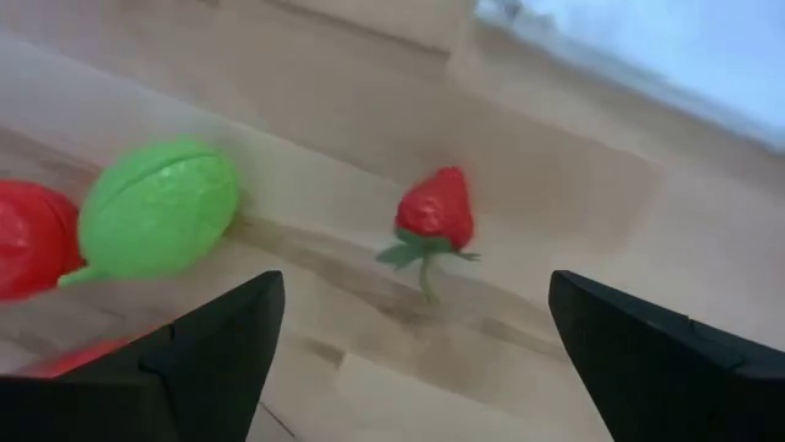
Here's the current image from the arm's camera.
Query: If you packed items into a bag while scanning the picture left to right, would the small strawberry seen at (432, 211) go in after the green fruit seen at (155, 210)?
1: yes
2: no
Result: 1
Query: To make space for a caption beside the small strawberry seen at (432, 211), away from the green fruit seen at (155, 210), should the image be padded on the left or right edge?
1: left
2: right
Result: 2
